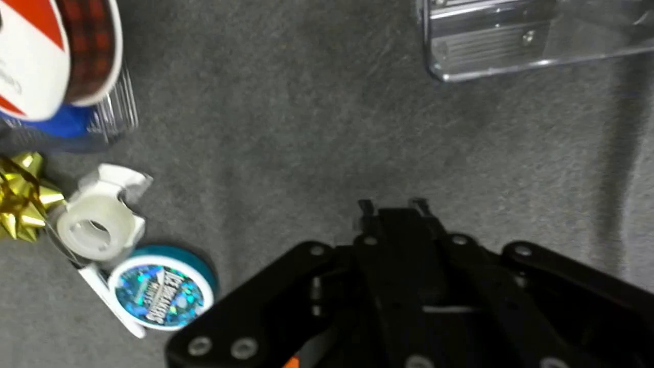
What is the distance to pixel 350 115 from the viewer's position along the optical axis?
22.8 centimetres

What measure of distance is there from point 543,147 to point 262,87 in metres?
0.179

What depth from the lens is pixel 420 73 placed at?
215 millimetres

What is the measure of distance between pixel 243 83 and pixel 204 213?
0.324 ft

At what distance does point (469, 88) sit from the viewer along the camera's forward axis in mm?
220

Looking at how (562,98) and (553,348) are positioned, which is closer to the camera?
(553,348)

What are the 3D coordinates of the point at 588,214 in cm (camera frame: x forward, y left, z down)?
(26.3, -18.2, 2.0)

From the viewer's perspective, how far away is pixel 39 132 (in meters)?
0.231

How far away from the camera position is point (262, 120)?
229 mm

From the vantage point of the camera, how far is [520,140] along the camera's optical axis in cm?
23.6

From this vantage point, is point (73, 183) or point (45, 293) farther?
point (45, 293)

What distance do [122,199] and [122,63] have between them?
9.2 cm

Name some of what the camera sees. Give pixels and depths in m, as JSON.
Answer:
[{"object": "tape roll", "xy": [97, 225], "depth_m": 0.261}, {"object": "gold bow", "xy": [23, 196], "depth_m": 0.240}, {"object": "mint tin", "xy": [161, 291], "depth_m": 0.273}]

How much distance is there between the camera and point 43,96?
169 millimetres

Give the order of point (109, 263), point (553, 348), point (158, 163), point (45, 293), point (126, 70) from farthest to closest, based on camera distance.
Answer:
point (45, 293), point (109, 263), point (158, 163), point (126, 70), point (553, 348)

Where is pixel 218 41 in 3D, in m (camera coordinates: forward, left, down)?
(0.207, 0.060, -0.080)

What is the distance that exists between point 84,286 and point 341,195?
223 millimetres

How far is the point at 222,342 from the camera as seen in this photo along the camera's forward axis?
3.23 inches
